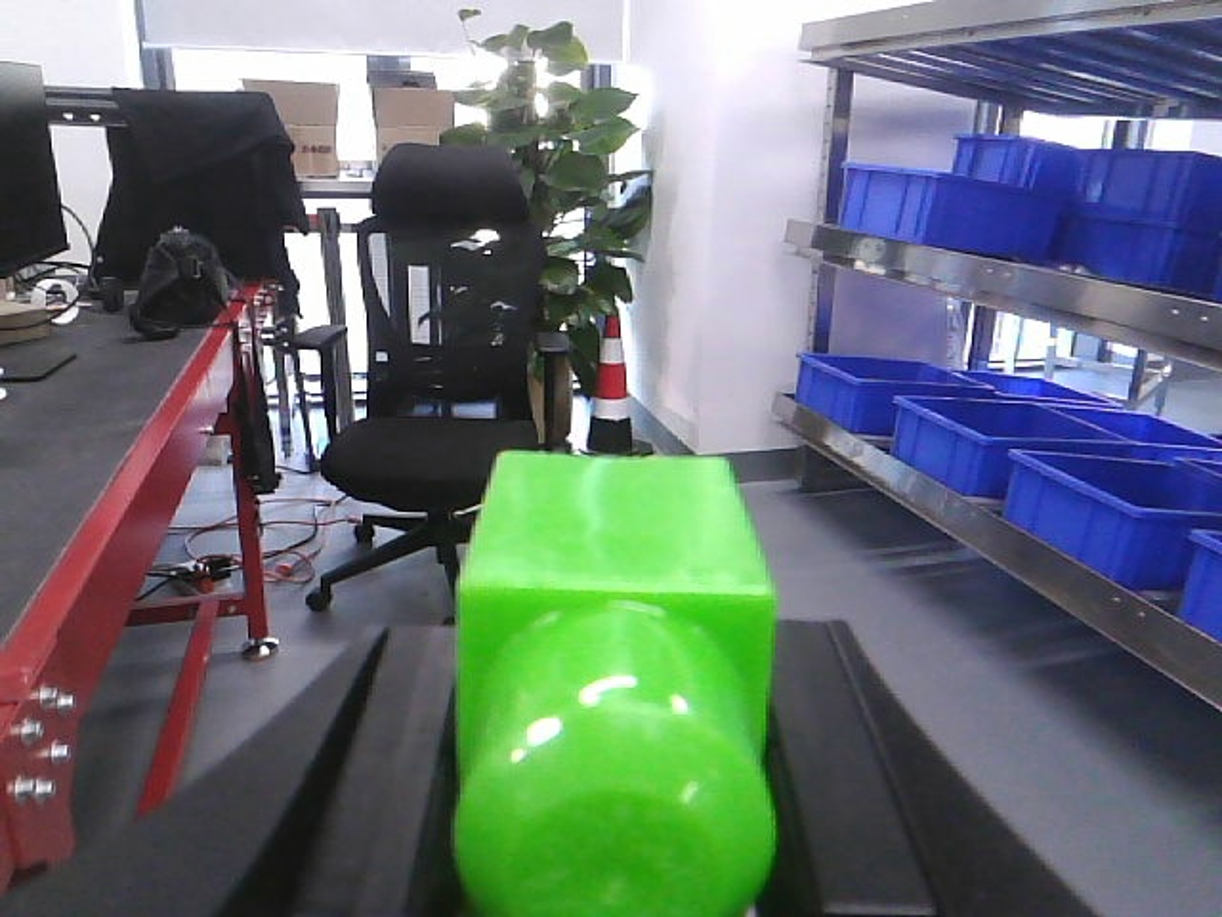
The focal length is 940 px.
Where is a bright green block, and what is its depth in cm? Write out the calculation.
Location: (615, 575)
Edges: (457, 683), (770, 683)
Span in pixels = 770 - 457 = 313 px
True span ≈ 3.0 cm
Depth = focal length * true span / span in pixels = 940 * 3.0 / 313 = 9.0 cm
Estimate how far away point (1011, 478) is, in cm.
218.1
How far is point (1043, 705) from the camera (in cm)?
209.5
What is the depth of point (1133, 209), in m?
2.13
